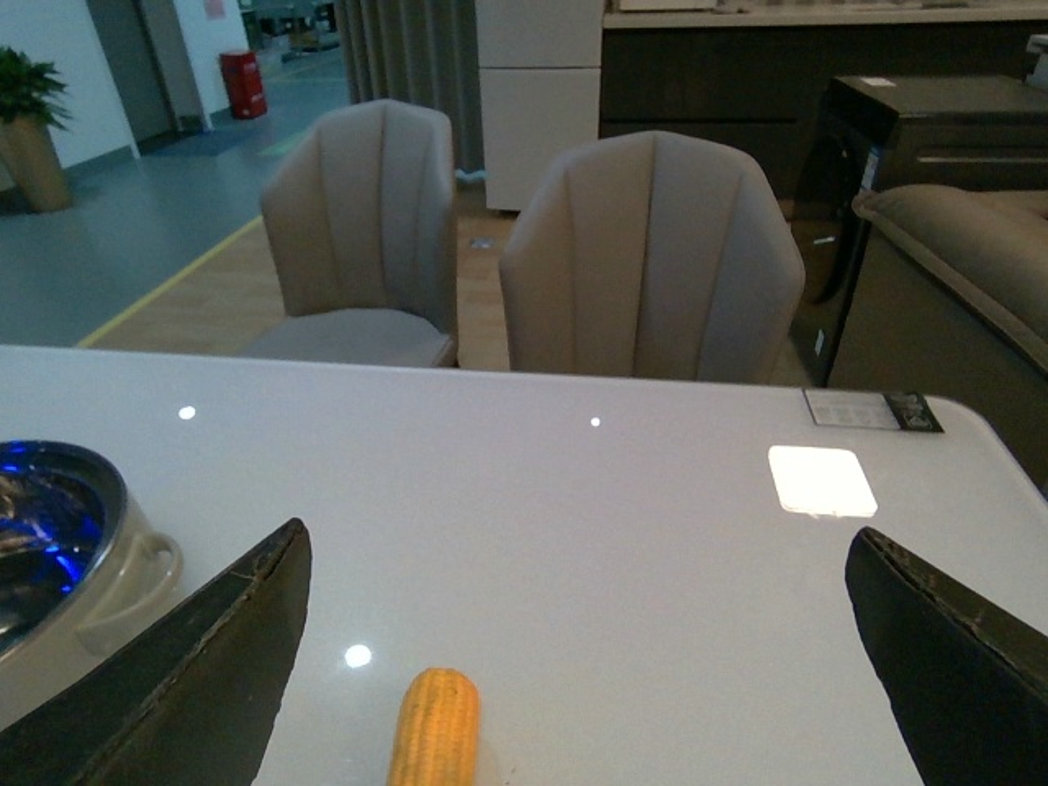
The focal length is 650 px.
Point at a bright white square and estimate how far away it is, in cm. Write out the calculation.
Pixel: (821, 482)
Endpoints: (775, 479), (867, 483)
Span in the image = √((867 - 775)² + (483 - 479)²) = 92 px
Physical span ≈ 9.1 cm
Distance = focal length × physical span / span in the image = 650 × 9.1 / 92 = 64.3 cm
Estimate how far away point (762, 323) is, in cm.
97.5
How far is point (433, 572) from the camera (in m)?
0.55
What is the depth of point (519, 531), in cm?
59.7
